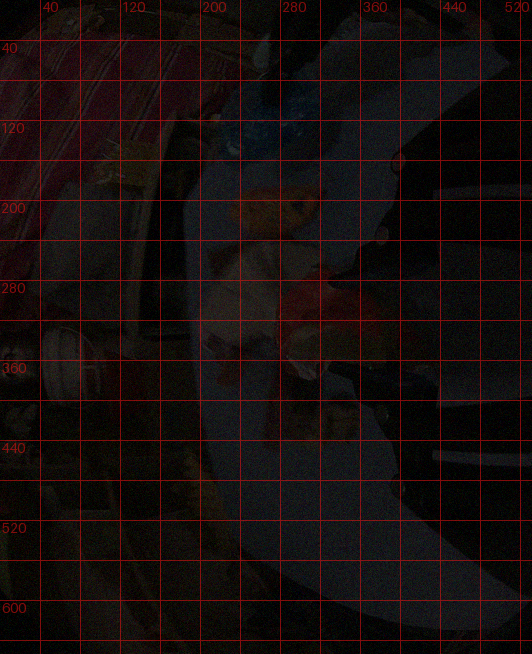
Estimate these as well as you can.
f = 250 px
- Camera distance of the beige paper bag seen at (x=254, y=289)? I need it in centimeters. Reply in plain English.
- By my estimate, the beige paper bag seen at (x=254, y=289) is 17.1 centimetres from the camera.
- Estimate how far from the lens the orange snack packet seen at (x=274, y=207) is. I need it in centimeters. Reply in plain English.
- The picture puts the orange snack packet seen at (x=274, y=207) at a depth of 25.3 centimetres.
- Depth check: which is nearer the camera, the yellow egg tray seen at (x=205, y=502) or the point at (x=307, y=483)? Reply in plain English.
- The yellow egg tray seen at (x=205, y=502) and the point at (x=307, y=483) differ in depth, and the closer of them is the point at (x=307, y=483).
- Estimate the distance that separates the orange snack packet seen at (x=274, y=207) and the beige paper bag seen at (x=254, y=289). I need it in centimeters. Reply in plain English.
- The segment joining the orange snack packet seen at (x=274, y=207) and the beige paper bag seen at (x=254, y=289) has a length of 13.3 centimetres.
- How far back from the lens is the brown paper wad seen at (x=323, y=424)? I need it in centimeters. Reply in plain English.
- The camera is separated from the brown paper wad seen at (x=323, y=424) by 18.7 centimetres.
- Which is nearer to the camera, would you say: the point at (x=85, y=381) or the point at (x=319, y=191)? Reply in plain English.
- Of the point at (x=85, y=381) and the point at (x=319, y=191), the camera is closer to the point at (x=319, y=191).
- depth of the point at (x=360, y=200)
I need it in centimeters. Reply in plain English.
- The distance from the camera to the point at (x=360, y=200) is 18.0 centimetres.
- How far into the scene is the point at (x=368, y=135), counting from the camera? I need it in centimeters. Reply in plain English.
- The picture puts the point at (x=368, y=135) at a depth of 16.3 centimetres.
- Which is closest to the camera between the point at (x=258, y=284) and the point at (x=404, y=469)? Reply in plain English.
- Between the point at (x=258, y=284) and the point at (x=404, y=469), the one closer to the camera is the point at (x=404, y=469).
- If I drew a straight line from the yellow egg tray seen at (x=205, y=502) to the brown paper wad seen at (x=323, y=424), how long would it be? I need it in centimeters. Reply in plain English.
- The 3D distance between the yellow egg tray seen at (x=205, y=502) and the brown paper wad seen at (x=323, y=424) comes to 62.0 centimetres.
